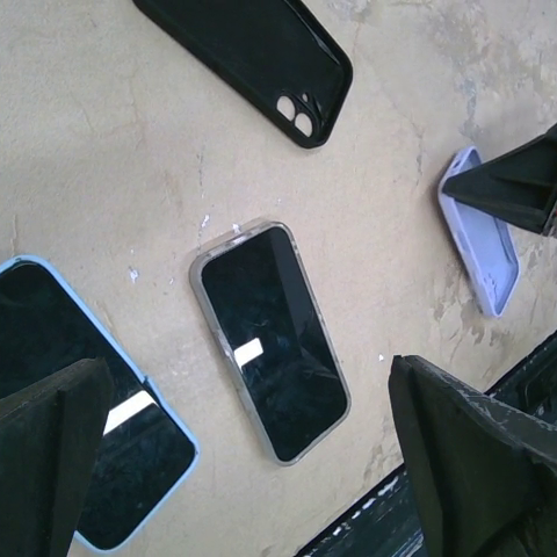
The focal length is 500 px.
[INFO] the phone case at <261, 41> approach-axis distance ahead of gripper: 9 in
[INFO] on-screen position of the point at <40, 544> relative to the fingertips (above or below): below
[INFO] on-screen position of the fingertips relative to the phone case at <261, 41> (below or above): below
